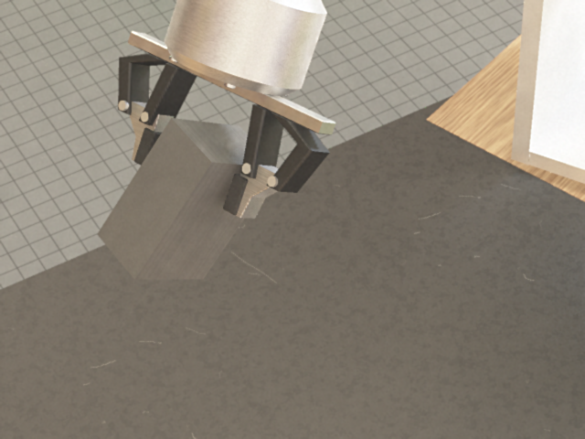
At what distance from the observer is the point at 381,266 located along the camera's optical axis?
46.03 inches

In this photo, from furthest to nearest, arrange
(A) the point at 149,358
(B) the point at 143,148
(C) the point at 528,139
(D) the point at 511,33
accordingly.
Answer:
1. (D) the point at 511,33
2. (C) the point at 528,139
3. (A) the point at 149,358
4. (B) the point at 143,148

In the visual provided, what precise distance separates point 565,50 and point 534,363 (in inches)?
9.88

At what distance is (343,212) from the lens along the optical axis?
1207 millimetres

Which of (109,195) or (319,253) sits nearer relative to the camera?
(319,253)

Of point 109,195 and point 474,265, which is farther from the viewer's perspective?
point 109,195

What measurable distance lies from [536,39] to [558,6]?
0.033 m

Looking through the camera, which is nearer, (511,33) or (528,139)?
(528,139)

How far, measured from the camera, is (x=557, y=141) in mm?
1230

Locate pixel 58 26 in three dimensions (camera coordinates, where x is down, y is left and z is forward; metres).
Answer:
(-0.285, 0.346, 2.453)

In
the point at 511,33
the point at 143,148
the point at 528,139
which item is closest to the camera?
the point at 143,148

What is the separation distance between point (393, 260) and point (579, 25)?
0.230m

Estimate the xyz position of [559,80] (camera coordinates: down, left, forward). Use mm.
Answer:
(-104, -199, 1233)

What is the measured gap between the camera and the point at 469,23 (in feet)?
7.954

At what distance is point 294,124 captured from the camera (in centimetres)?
69.8

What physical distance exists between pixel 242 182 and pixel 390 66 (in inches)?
65.85

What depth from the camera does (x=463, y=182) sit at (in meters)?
1.224

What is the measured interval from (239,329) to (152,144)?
404 mm

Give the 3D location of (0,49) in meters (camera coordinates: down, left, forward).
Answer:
(-0.248, 0.427, 2.421)

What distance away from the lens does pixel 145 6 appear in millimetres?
2478

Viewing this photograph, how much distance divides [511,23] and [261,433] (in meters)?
1.454

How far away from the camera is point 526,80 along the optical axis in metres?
1.178

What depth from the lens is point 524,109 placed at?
3.931 feet
